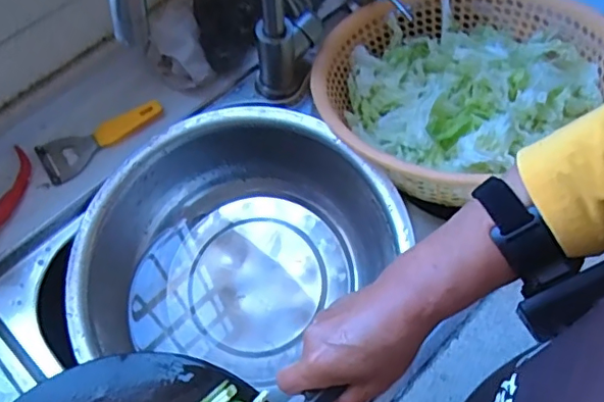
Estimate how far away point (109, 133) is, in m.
0.659
